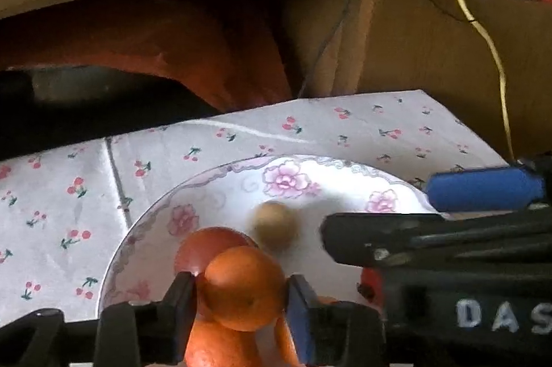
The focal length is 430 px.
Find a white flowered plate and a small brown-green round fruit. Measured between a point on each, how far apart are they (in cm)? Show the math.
White flowered plate: at (319, 186), depth ≈ 23.6 cm
Small brown-green round fruit: at (275, 222), depth ≈ 22.1 cm
Gap across the image ≈ 3.2 cm
Depth gap = 23.6 - 22.1 = 1.5 cm
Total distance = √(gap across the image² + depth gap²) = √(3.2² + 1.5²) = 3.5 cm
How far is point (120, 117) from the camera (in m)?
0.37
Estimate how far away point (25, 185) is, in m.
0.26
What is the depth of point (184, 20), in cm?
35.8
